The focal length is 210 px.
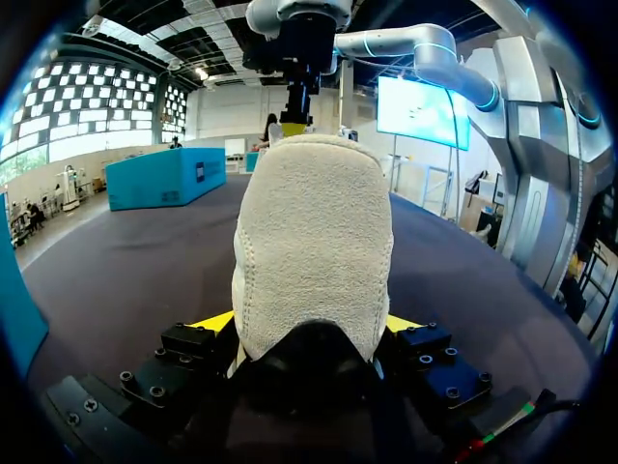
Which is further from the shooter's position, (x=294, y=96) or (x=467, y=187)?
(x=467, y=187)

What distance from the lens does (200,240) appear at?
0.261 metres

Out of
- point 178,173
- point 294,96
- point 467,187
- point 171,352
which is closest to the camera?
point 171,352

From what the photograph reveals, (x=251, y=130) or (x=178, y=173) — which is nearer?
(x=178, y=173)

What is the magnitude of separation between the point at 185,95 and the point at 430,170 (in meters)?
7.322

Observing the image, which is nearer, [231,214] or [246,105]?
[231,214]

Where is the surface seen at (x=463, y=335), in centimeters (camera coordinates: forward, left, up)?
(11.8, -13.0, -8.2)

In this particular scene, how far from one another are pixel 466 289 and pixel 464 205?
3.057 m

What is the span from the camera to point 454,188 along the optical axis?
8.766ft

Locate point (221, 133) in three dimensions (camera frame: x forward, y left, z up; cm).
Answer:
(566.2, 281.4, 336.6)

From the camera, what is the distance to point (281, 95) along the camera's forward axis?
5.454m

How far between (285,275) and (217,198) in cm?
49.4

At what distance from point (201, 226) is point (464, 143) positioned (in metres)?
2.410

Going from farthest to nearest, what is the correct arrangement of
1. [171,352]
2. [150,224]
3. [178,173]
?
[178,173], [150,224], [171,352]

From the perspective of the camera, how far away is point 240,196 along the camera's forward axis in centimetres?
51.9

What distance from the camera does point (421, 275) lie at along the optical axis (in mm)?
206

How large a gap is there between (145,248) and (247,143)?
21.434ft

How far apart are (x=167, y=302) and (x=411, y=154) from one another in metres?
4.119

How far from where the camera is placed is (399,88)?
4.862ft

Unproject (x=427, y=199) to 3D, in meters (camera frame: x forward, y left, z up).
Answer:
(3.005, -2.031, 0.630)

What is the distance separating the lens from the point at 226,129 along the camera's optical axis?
5.633m

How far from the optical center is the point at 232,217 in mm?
358

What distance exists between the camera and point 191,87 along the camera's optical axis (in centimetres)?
460.0
